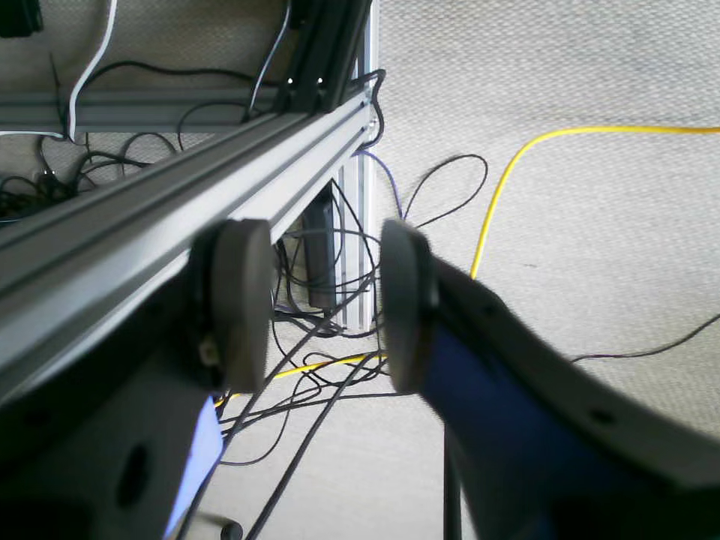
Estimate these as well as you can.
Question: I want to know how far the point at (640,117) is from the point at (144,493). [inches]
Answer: 25.6 inches

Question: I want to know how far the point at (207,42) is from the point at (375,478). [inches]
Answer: 38.6 inches

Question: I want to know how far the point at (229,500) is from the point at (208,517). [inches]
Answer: 5.7 inches

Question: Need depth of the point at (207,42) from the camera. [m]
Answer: That's 0.580 metres.

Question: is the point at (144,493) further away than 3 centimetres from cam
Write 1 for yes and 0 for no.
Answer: 1

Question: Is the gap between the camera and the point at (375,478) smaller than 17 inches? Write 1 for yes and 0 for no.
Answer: 0

